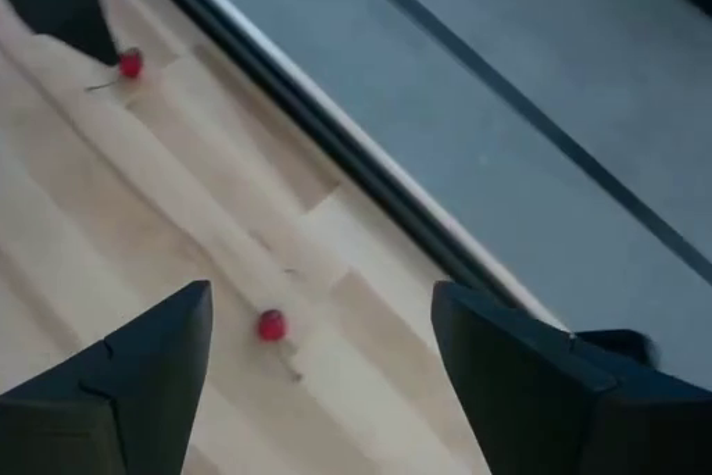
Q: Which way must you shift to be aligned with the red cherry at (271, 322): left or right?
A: left
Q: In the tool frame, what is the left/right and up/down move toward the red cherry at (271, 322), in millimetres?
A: left: 26 mm, down: 117 mm
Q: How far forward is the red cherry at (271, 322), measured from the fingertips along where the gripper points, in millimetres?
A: ~169 mm
